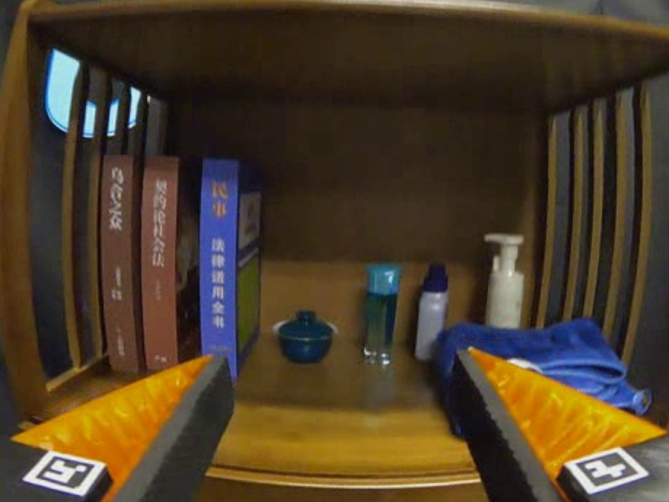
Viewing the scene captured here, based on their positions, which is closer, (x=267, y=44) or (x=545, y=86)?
(x=267, y=44)

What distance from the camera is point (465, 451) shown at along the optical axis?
14.01 inches

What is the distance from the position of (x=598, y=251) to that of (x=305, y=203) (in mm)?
375

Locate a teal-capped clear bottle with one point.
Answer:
(382, 310)

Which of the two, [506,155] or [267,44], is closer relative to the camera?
[267,44]

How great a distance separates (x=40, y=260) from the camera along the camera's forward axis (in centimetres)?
94.0

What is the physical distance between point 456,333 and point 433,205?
0.780 ft

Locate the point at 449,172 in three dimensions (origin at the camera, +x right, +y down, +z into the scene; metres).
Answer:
(0.156, -0.118, 0.624)

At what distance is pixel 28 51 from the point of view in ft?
0.925

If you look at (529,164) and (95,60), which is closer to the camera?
(95,60)

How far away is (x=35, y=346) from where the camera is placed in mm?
330

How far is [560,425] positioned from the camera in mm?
99

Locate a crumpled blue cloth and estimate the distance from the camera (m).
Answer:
(558,355), 0.394 m

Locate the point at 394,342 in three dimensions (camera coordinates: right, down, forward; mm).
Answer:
(79, 144, 638)

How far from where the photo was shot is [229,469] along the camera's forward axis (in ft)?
1.072

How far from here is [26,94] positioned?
11.52 inches

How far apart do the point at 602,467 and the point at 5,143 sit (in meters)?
0.381

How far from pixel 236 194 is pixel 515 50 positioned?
303 millimetres

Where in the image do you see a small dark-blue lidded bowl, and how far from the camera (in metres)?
[305, 336], 0.537 metres

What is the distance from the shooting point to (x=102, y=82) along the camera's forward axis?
1.391 ft

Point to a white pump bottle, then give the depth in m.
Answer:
(505,280), 0.545 m
